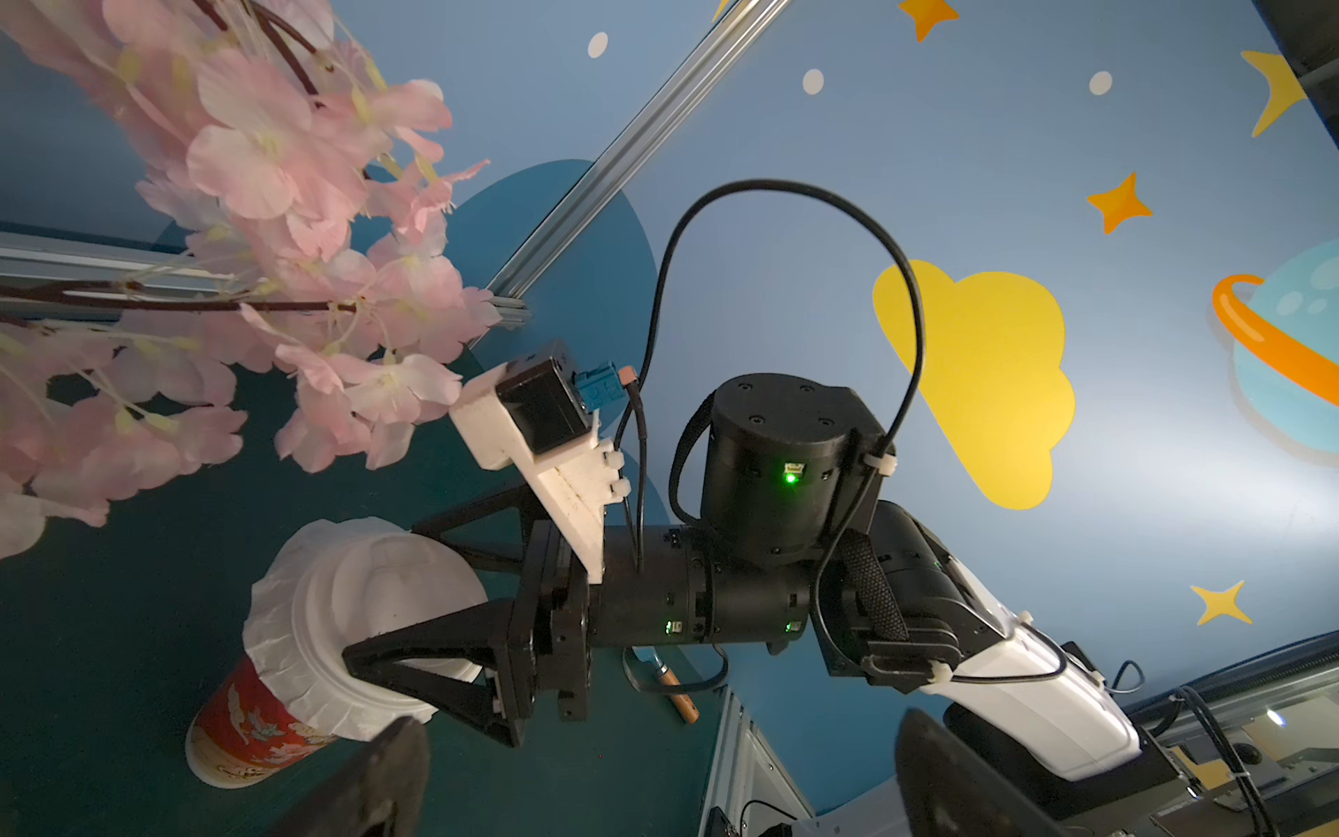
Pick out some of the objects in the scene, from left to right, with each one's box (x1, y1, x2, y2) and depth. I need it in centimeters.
pink artificial flower branch: [0, 0, 500, 557], 14.9 cm
red paper cup: [186, 655, 337, 789], 25.0 cm

